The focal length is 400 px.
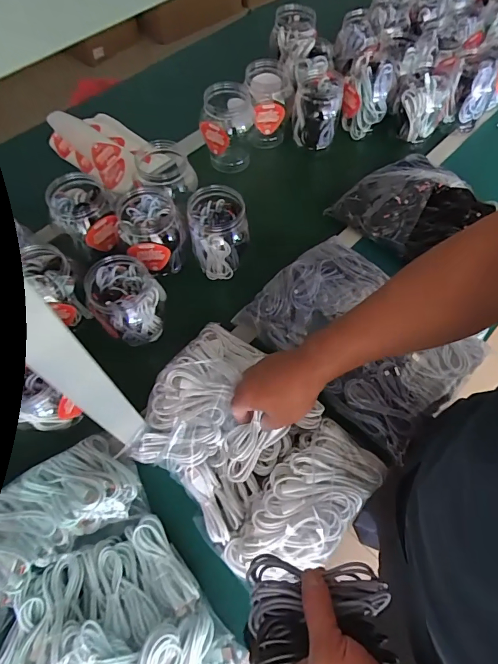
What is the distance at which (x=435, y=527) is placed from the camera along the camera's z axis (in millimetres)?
334

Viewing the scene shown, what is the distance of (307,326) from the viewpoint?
0.667m

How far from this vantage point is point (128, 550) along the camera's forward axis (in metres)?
0.526

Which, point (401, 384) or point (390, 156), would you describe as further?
point (390, 156)

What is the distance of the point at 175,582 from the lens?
0.494 m

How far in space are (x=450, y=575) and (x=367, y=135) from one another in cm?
90.9

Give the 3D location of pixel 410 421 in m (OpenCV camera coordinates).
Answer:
(0.230, 0.128, 0.565)

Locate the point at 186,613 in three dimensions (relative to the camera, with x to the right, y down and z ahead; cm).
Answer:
(-7.6, 34.2, 48.2)

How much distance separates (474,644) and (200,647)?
321 mm

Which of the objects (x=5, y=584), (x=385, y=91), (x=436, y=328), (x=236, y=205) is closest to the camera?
(x=436, y=328)

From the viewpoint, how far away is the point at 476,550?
0.268 metres

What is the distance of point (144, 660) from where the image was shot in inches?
16.90

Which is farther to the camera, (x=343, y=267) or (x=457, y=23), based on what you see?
(x=457, y=23)

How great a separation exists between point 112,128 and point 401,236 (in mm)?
679

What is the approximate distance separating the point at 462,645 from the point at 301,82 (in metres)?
0.927

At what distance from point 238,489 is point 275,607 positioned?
9.15 inches

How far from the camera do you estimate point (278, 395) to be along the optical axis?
1.536 ft

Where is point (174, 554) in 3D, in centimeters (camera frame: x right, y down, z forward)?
(-9.4, 28.3, 50.4)

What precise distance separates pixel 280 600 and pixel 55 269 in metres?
0.536

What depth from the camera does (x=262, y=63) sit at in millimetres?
833

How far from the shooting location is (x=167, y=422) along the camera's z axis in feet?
1.880

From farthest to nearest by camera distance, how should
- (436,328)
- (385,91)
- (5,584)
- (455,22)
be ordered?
(455,22)
(385,91)
(5,584)
(436,328)
